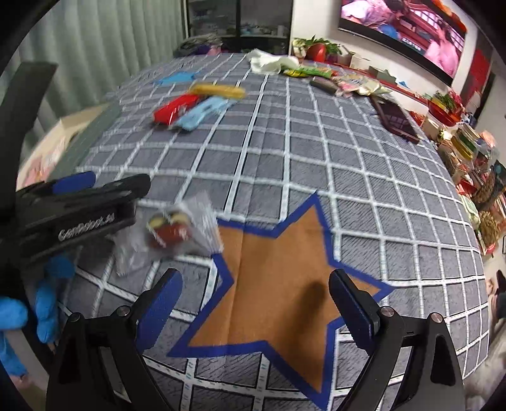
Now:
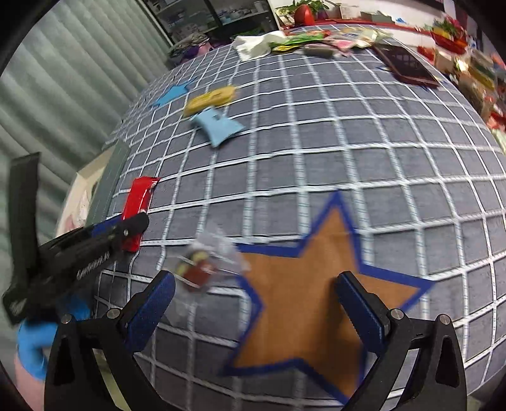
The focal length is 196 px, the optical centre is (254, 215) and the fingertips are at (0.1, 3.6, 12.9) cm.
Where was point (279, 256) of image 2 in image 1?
[255, 234]
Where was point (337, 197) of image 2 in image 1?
[314, 199]
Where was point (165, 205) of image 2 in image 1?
[146, 168]
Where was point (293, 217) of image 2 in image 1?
[274, 205]
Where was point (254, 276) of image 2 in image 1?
[226, 250]
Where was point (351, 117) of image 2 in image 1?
[337, 142]
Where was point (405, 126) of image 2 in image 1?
[381, 163]
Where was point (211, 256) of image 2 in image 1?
[190, 221]
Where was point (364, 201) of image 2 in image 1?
[337, 208]
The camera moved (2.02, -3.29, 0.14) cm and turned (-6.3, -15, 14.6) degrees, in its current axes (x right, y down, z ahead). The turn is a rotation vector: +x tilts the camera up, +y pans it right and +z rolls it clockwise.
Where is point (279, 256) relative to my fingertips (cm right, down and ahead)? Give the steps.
Match in image 1: (255, 234)
Lens distortion: small
Corrected for the turn = (255, 234) rotated by (6.3, 15, -14.6) degrees = (309, 205)
Disparity in y = 205 − 256 = -51 px
Pixels from centre = 205 − 215 = -10 px
Depth = (focal length × move down − pixels from centre × move ahead) / disparity = (196 × (-3.29) − (-10) × 0.14) / (-51) = (-644.84 − (-1.4)) / (-51) = -643.44 / (-51) = 12.6 cm
Right of the camera = (x − centre x) × depth / focal length = (279 − 254) × 12.6 / 196 = 1.6 cm
Down from the camera = (y − centre y) × depth / focal length = (256 − 215) × 12.6 / 196 = 2.6 cm
From the fingertips = (right, down, depth) − fingertips = (1.6, 2.6, 12.6) − (0.1, 3.6, 12.9) = (1.5, -1.0, -0.3) cm
Between the fingers? maybe
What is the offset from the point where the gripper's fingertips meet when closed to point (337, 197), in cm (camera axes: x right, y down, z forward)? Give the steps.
Match in image 1: (314, 199)
Lens distortion: small
Corrected for the turn = (314, 199) rotated by (6.3, 15, -14.6) degrees = (368, 150)
Disparity in y = 150 − 197 = -47 px
Pixels from centre = 150 − 215 = -65 px
Depth = (focal length × move down − pixels from centre × move ahead) / disparity = (196 × (-3.29) − (-65) × 0.14) / (-47) = (-644.84 − (-9.1)) / (-47) = -635.74 / (-47) = 13.5 cm
Right of the camera ≈ 6.1 cm
Down from the camera ≈ -1.4 cm
From the fingertips = (right, down, depth) − fingertips = (6.1, -1.4, 13.5) − (0.1, 3.6, 12.9) = (6.0, -5.0, 0.6) cm
Between the fingers? no
